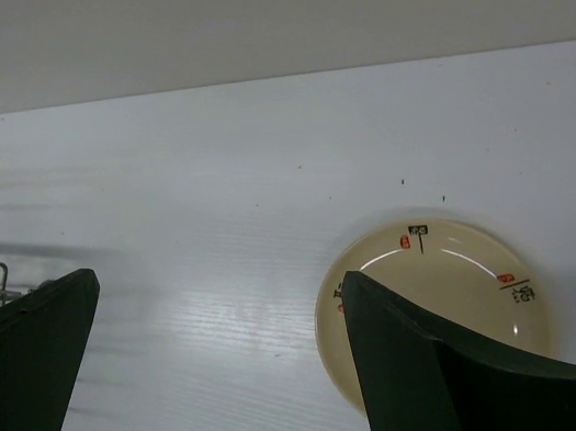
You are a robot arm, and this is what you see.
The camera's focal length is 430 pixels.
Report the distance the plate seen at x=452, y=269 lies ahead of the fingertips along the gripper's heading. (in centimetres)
Around 9.2 centimetres
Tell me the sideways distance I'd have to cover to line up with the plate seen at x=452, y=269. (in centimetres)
Right by 16.0 centimetres
